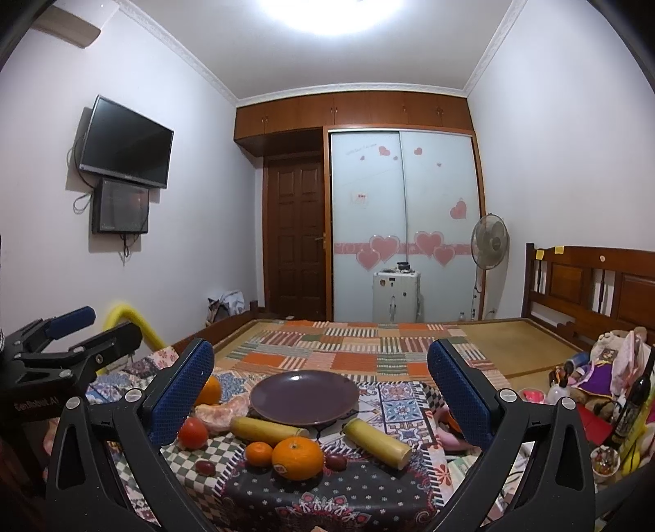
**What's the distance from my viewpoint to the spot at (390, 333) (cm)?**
About 132 centimeters.

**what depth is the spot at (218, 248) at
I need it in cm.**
About 228 centimeters.

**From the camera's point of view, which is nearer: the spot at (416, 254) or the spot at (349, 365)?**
The spot at (349, 365).

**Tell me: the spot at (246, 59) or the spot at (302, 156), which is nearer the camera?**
The spot at (246, 59).

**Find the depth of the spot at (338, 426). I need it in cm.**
About 35 centimeters.

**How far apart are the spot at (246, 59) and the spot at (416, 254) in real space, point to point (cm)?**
About 240 centimeters.

